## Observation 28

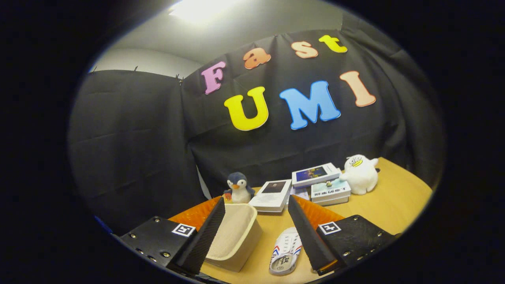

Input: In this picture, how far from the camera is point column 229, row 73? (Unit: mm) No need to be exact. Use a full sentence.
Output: The camera is separated from point column 229, row 73 by 939 millimeters.
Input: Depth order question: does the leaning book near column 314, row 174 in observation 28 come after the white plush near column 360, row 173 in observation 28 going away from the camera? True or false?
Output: True.
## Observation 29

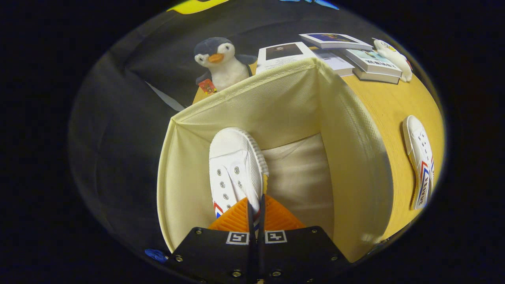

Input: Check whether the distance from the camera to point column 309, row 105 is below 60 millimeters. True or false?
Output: False.
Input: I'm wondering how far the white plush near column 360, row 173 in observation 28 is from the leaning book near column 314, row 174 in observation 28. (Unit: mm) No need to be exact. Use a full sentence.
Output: As the crow flies, the leaning book near column 314, row 174 in observation 28 to the white plush near column 360, row 173 in observation 28 is 248 millimeters.
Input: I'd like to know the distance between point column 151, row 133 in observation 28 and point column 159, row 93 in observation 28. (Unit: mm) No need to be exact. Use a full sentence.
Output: The 3D distance between point column 151, row 133 in observation 28 and point column 159, row 93 in observation 28 comes to 449 millimeters.
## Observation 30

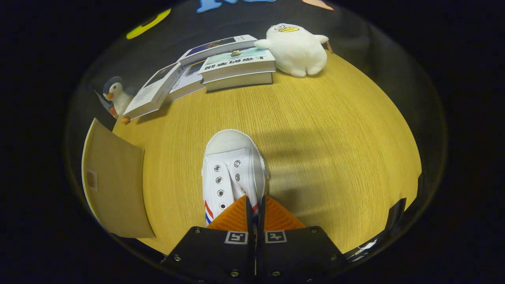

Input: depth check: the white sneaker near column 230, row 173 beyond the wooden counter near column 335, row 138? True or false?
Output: False.
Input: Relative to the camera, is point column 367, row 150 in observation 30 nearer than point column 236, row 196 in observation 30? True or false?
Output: False.
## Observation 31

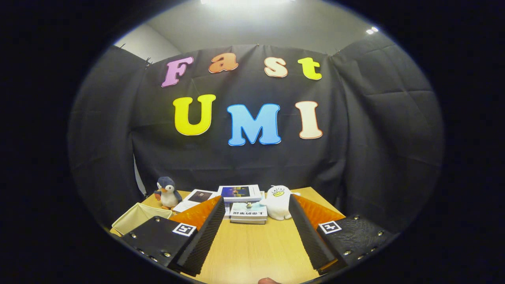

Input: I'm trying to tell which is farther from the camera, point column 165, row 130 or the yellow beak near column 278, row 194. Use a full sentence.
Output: Comparing point column 165, row 130 with the yellow beak near column 278, row 194, the object at greater depth is point column 165, row 130.
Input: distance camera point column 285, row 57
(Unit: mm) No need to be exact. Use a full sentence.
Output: The z-distance from the camera to point column 285, row 57 is 809 millimeters.
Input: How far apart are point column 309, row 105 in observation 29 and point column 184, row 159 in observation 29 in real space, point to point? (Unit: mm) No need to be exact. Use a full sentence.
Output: The real-world distance between point column 309, row 105 in observation 29 and point column 184, row 159 in observation 29 is approximately 180 millimeters.
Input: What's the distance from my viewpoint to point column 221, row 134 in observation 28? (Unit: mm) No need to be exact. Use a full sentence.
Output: Point column 221, row 134 in observation 28 lies at roughly 1035 millimeters from the camera.
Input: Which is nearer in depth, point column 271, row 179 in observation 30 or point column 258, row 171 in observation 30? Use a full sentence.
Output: Between point column 271, row 179 in observation 30 and point column 258, row 171 in observation 30, the one more in the foreground is point column 258, row 171 in observation 30.
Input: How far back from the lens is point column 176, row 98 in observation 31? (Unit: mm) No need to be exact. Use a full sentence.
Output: Point column 176, row 98 in observation 31 sits 808 millimeters from the camera.
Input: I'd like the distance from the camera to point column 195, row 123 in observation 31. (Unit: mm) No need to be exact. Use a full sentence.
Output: Point column 195, row 123 in observation 31 sits 855 millimeters from the camera.
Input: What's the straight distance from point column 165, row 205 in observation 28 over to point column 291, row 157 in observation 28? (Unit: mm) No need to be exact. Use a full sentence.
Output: The distance of point column 165, row 205 in observation 28 from point column 291, row 157 in observation 28 is about 1030 millimeters.
